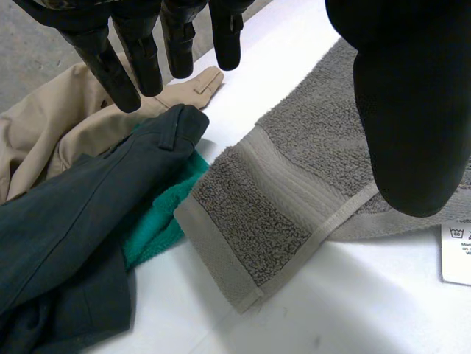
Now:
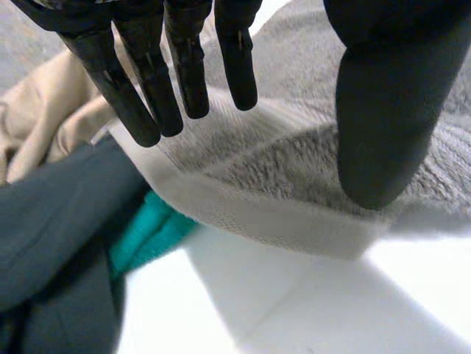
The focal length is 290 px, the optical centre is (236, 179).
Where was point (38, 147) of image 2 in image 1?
[41, 159]
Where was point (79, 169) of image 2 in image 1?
[95, 178]
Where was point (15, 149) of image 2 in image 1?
[19, 160]
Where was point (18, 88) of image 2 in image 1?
[21, 103]
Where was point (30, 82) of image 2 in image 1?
[33, 98]
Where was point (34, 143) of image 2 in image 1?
[37, 154]
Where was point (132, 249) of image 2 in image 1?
[141, 244]
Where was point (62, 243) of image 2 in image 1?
[86, 239]
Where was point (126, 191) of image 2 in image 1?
[137, 196]
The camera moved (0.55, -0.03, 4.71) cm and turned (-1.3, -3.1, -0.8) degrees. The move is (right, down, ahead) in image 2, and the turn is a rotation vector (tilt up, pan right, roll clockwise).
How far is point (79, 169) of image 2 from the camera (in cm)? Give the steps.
Match in image 1: (95, 178)
Lens distortion: small
Without the rotation = (95, 178) rotated by (1.3, 3.1, 0.8) degrees = (114, 170)
Disparity in x = 114 - 79 = 35 px
Pixels from centre = 114 - 236 = -122 px
Depth = (focal length · move right - pixels from centre · move ahead) / disparity = (290 · 0.55 - (-122) · 4.71) / 35 = (159.5 - (-574.62)) / 35 = 734.12 / 35 = 21.0 cm
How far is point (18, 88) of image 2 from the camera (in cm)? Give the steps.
Match in image 1: (21, 103)
Lens distortion: small
Without the rotation = (21, 103) rotated by (1.3, 3.1, 0.8) degrees = (44, 96)
Disparity in x = 44 - 18 = 26 px
Pixels from centre = 44 - 236 = -192 px
Depth = (focal length · move right - pixels from centre · move ahead) / disparity = (290 · 0.55 - (-192) · 4.71) / 26 = (159.5 - (-904.32)) / 26 = 1063.82 / 26 = 40.9 cm
